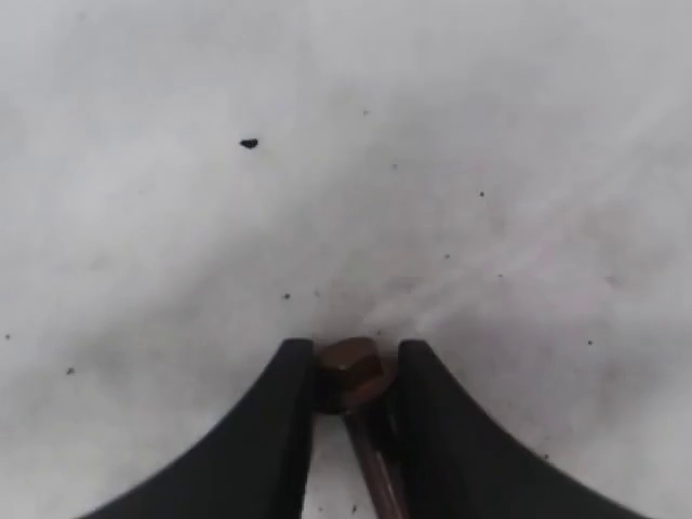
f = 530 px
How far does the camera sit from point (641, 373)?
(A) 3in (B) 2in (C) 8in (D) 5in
(D)
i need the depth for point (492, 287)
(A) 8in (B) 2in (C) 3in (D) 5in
(D)
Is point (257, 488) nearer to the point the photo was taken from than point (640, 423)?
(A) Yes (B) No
(A)
